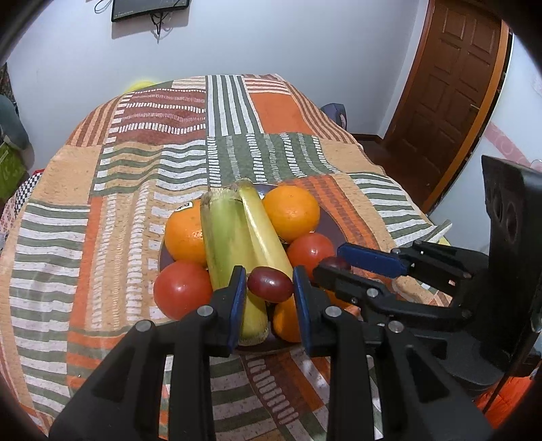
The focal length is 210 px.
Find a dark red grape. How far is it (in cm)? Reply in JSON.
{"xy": [270, 284], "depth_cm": 11.4}
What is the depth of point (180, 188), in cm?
26.1
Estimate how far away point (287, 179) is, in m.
0.32
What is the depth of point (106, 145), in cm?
25.9
